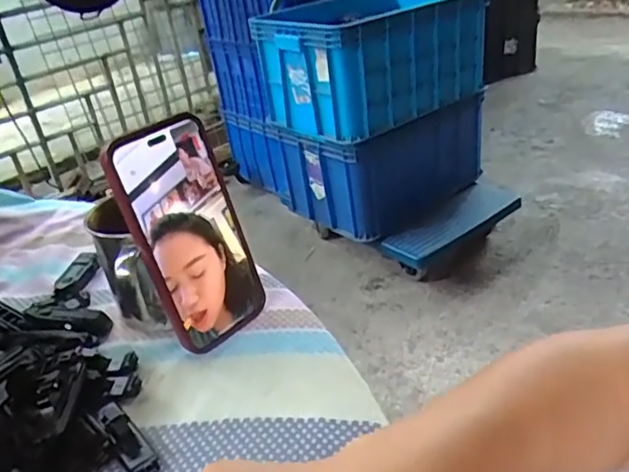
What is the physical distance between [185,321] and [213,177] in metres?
0.104

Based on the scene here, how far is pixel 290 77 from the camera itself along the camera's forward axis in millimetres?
1720

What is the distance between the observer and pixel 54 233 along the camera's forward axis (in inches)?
24.49

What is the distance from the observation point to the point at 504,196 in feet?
7.197

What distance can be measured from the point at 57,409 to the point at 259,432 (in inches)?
4.73

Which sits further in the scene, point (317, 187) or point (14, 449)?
point (317, 187)

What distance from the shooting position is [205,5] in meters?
2.403

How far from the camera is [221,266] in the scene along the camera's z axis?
432mm

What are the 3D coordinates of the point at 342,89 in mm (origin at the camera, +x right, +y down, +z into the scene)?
(75, -395, 1584)

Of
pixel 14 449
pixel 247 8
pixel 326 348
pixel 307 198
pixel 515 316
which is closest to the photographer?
pixel 14 449

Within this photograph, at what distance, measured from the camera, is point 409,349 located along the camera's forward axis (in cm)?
158.5

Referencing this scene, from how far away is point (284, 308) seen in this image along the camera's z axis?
46.1 cm

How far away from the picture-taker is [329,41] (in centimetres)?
151.5

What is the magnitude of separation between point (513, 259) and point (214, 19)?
1.506m

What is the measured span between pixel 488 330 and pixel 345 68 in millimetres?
806

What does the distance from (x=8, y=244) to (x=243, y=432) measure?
39.3 centimetres

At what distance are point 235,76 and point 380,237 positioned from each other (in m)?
1.099

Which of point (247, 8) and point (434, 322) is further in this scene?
point (247, 8)

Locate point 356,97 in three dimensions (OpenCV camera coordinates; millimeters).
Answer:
(113, -374, 1588)

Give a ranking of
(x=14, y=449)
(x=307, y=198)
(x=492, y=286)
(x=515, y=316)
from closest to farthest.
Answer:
(x=14, y=449) → (x=515, y=316) → (x=492, y=286) → (x=307, y=198)

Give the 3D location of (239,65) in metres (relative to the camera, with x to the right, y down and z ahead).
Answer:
(-0.306, -0.698, 2.412)

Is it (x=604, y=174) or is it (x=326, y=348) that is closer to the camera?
(x=326, y=348)

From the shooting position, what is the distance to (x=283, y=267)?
1.886 meters
